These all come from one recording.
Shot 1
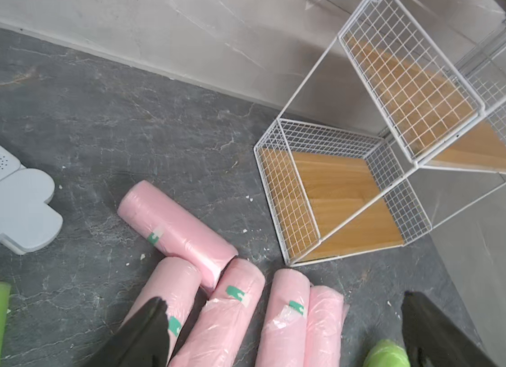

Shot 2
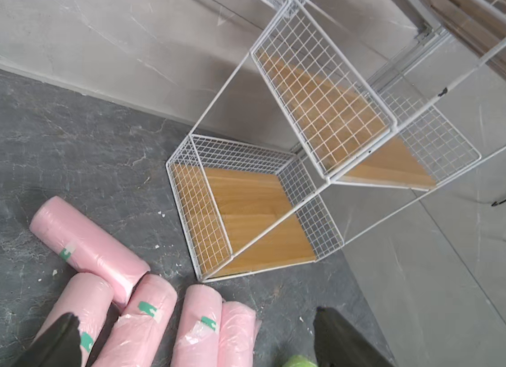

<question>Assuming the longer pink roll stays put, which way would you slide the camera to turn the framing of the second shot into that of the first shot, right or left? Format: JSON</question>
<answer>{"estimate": "left"}</answer>
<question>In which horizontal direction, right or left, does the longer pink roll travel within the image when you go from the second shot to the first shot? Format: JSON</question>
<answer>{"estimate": "right"}</answer>
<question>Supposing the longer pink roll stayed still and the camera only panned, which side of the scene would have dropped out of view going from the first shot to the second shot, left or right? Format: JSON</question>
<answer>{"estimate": "left"}</answer>
